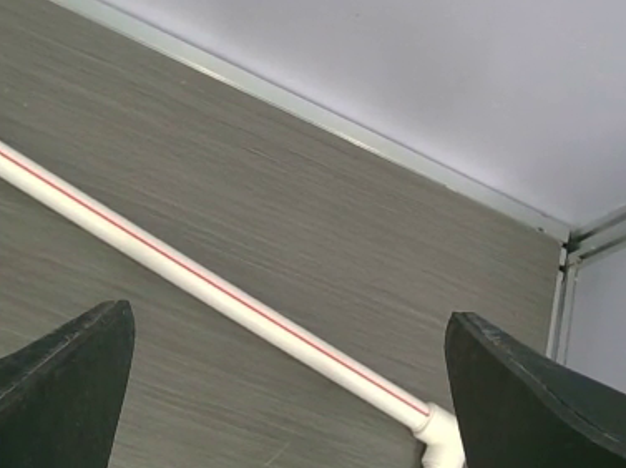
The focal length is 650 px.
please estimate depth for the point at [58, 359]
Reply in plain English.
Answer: Maybe 106 mm.
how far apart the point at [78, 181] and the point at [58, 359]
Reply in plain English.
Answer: It's about 481 mm.
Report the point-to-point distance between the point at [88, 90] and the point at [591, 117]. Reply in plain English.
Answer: Straight line: 460 mm.
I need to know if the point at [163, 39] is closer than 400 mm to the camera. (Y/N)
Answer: N.
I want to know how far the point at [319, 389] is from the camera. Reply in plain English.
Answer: Looks like 562 mm.
